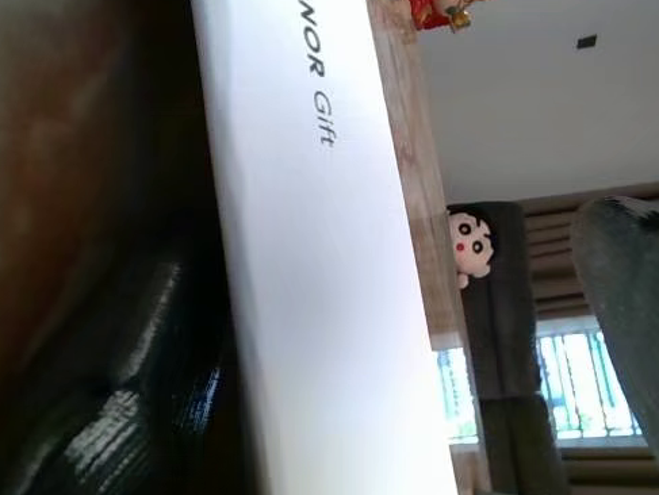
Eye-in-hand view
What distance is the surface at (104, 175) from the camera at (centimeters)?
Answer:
7.8 cm.
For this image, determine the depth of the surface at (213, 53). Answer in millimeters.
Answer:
78 mm.
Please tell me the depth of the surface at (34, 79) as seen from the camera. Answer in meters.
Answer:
0.072 m.
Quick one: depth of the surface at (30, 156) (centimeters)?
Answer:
7.0 cm.
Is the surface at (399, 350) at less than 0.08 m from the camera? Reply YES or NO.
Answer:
NO.
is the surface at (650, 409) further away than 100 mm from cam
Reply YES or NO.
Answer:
NO.
